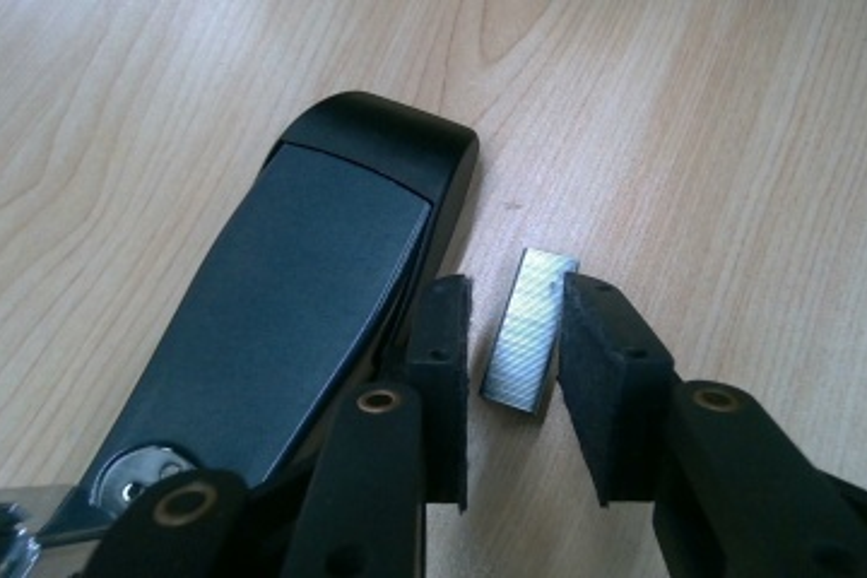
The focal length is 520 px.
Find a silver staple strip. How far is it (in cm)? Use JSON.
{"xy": [526, 340], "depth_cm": 11.2}
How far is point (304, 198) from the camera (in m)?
0.121
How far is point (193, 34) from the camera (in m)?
0.168
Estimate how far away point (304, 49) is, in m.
0.159
